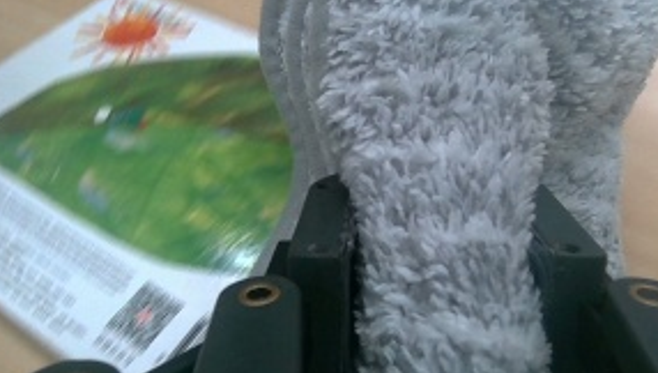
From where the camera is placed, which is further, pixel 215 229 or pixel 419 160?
pixel 215 229

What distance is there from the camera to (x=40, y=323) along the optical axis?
0.139 meters

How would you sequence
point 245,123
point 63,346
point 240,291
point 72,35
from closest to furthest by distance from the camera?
point 240,291, point 63,346, point 245,123, point 72,35

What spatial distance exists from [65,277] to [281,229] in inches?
2.43

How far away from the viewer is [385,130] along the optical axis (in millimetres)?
81

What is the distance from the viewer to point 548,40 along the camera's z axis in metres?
0.089

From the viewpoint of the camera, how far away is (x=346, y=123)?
0.083 meters

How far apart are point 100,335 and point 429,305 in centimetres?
9.8

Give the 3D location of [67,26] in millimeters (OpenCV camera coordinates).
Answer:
(-110, -68, 224)

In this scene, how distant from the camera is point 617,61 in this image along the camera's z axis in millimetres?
88

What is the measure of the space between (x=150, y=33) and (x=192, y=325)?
0.135 meters

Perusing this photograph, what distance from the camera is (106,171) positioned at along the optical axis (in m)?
0.170

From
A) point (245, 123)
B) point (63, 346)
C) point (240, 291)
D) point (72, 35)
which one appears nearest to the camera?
point (240, 291)

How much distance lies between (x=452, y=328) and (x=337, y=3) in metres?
0.057

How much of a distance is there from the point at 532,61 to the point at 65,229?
0.140m

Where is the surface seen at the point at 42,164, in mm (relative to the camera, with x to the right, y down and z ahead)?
(-94, -7, 175)

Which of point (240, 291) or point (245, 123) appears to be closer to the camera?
point (240, 291)

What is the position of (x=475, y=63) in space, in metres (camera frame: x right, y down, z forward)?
(0.025, -0.021, 0.081)

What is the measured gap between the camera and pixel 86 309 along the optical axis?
140 millimetres

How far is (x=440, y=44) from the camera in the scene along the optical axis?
8.2cm

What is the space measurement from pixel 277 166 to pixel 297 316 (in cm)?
10.2

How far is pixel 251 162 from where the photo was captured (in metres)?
0.165

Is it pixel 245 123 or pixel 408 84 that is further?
pixel 245 123
